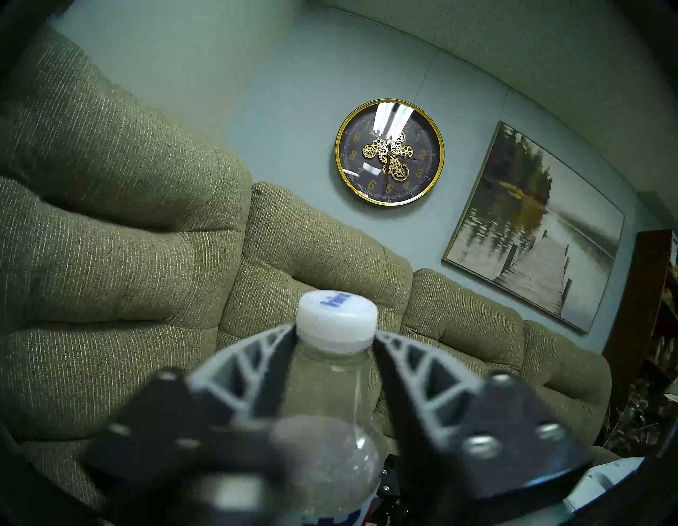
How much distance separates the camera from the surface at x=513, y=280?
Approximately 143 cm
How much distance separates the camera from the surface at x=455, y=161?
Approximately 142 cm
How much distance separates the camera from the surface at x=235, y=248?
Approximately 68 cm
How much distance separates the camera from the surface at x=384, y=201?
Approximately 140 cm
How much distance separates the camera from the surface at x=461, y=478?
Approximately 5 cm
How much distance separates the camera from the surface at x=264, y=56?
Approximately 132 cm
